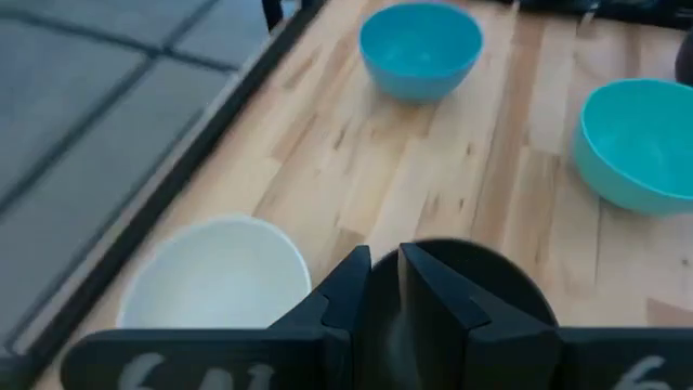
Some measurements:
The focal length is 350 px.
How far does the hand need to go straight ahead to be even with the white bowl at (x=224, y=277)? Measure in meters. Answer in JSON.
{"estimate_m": 0.193}
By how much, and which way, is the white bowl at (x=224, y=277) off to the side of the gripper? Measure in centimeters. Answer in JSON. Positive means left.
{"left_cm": 13.1}
